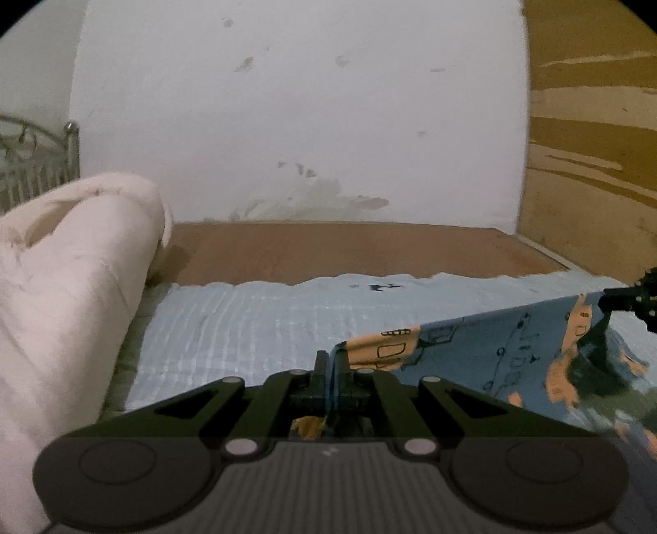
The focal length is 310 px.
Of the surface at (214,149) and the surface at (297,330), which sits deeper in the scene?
surface at (214,149)

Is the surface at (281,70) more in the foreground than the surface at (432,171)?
Yes.

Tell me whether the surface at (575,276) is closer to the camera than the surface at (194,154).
Yes.

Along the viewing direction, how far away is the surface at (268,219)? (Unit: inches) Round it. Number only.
52

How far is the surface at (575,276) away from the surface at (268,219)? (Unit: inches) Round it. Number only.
48

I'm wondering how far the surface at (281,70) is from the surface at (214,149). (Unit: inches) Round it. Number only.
18

